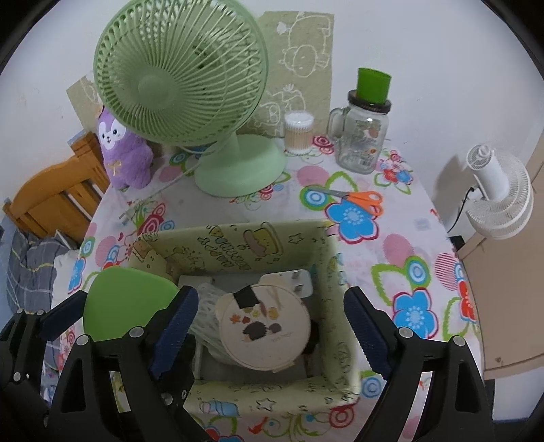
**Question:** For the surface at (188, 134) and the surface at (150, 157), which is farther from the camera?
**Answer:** The surface at (150, 157)

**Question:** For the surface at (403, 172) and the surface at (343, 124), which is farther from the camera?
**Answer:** The surface at (403, 172)

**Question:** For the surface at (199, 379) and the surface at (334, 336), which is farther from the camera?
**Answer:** The surface at (199, 379)

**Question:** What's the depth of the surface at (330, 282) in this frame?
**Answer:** About 16.7 centimetres

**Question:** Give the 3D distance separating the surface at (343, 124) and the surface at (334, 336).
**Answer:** About 31.9 centimetres

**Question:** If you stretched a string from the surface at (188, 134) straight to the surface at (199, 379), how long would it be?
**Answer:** About 27.9 centimetres

